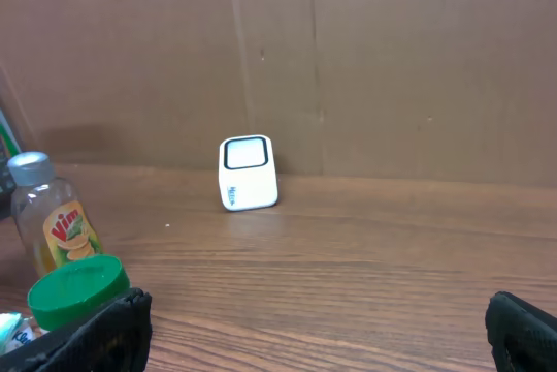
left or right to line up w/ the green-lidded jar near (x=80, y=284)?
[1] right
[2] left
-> 2
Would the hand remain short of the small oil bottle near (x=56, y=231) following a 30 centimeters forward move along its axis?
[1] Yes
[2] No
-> 2
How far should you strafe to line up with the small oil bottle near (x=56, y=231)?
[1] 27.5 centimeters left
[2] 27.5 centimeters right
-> 1
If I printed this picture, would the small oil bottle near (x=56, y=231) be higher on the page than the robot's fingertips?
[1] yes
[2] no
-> 1
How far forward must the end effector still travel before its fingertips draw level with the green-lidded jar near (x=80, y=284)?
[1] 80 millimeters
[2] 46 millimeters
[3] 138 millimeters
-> 3
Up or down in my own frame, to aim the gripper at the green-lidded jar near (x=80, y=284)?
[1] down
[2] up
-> 1
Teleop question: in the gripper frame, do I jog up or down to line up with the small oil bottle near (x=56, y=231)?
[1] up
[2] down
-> 2
